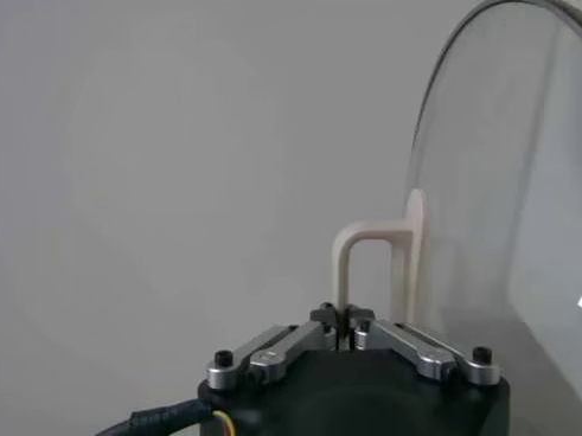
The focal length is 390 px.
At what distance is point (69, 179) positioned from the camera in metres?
0.59

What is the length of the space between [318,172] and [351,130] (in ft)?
0.24

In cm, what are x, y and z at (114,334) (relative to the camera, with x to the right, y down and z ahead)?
(-30.0, 19.9, 68.4)

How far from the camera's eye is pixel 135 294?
65.0 centimetres

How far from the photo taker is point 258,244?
595 millimetres

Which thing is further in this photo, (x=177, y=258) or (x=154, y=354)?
(x=154, y=354)

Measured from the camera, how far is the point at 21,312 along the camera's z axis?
686 mm

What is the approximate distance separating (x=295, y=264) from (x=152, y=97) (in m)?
0.31

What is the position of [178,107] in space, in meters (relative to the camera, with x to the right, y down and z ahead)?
(-0.150, -0.149, 0.537)

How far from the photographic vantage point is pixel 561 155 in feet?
1.41

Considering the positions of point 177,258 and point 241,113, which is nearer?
point 241,113

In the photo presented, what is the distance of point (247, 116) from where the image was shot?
531mm

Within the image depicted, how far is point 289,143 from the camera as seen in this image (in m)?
0.54

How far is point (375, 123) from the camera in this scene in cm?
51.6

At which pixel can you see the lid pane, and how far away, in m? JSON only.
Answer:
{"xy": [554, 213], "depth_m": 0.442}

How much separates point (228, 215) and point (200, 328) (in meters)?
0.21

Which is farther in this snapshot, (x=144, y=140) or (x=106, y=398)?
(x=106, y=398)

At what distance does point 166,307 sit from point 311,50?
0.46 m
